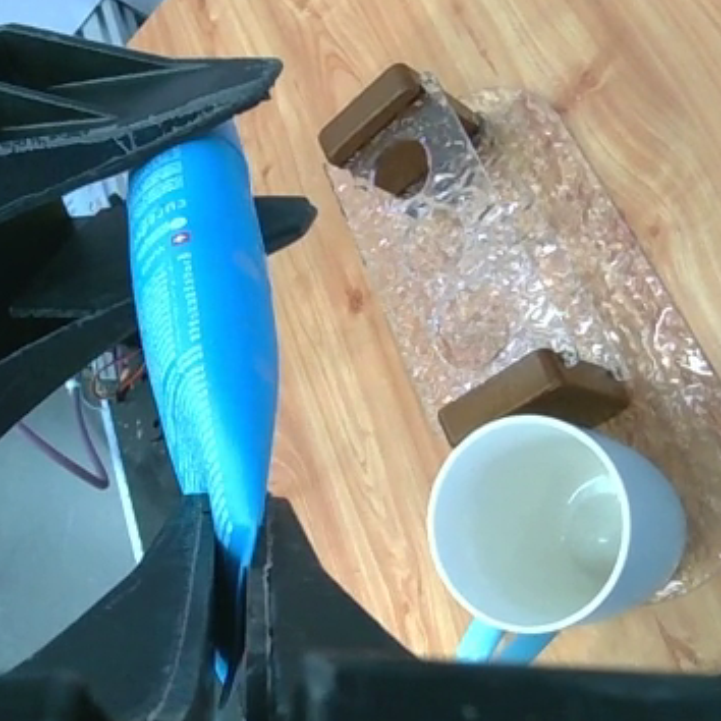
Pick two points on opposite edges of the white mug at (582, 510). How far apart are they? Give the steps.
Real size ≈ 9.8 cm
Edges: (432, 551), (672, 486)
Apparent size = √((672 − 432)² + (551 − 486)²) = 249 px
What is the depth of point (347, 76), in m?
0.569
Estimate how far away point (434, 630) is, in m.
0.476
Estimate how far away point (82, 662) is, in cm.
7.8
